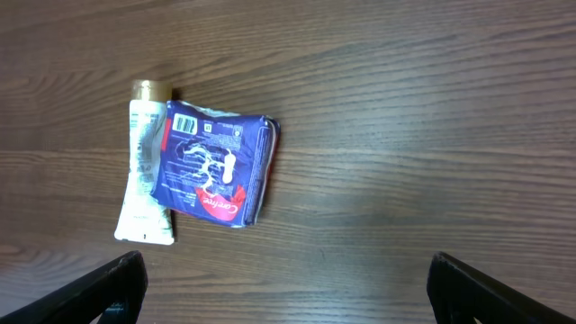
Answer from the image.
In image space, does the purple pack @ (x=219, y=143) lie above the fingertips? yes
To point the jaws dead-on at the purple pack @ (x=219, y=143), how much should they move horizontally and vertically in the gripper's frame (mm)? left: 74, down: 44
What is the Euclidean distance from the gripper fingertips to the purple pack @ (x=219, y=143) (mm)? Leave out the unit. 242
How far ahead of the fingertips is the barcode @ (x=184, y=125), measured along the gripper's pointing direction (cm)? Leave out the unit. 24.6
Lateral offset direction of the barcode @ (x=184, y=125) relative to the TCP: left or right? left
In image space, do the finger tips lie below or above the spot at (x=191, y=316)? above
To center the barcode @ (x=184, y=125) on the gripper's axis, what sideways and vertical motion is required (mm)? left: 116, down: 30
